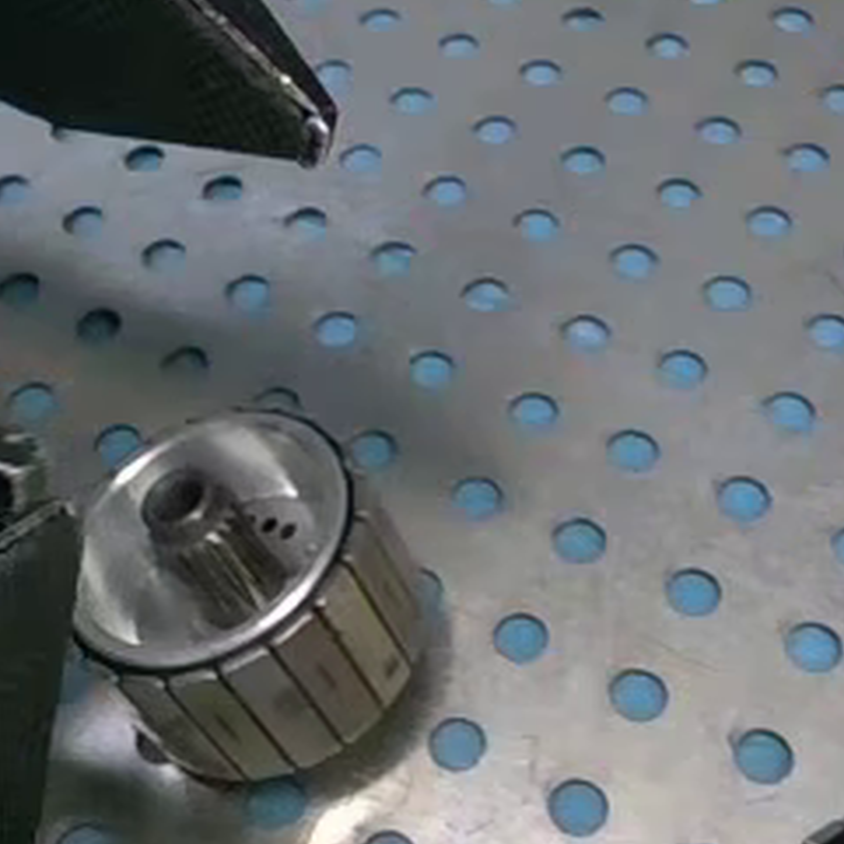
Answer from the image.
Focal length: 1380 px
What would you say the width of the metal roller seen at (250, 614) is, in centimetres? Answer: 3.1
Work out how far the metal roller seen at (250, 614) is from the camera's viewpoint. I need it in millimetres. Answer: 133
